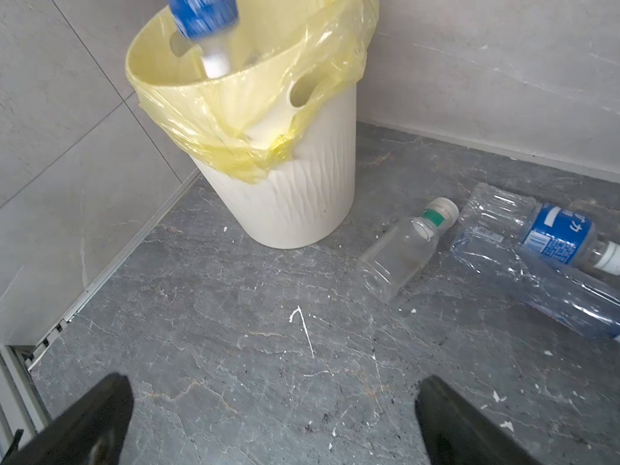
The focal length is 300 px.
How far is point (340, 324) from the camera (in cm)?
40.5
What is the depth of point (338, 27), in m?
0.240
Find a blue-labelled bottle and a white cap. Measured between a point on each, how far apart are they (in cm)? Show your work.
Blue-labelled bottle: pixel (555, 232), depth ≈ 33.7 cm
White cap: pixel (617, 257), depth ≈ 32.0 cm
Gap in the image plane ≈ 5.6 cm
Depth gap = 33.7 - 32.0 = 1.7 cm
Distance = √(gap in the image plane² + depth gap²) = √(5.6² + 1.7²) = 5.9 cm
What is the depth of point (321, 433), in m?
0.345
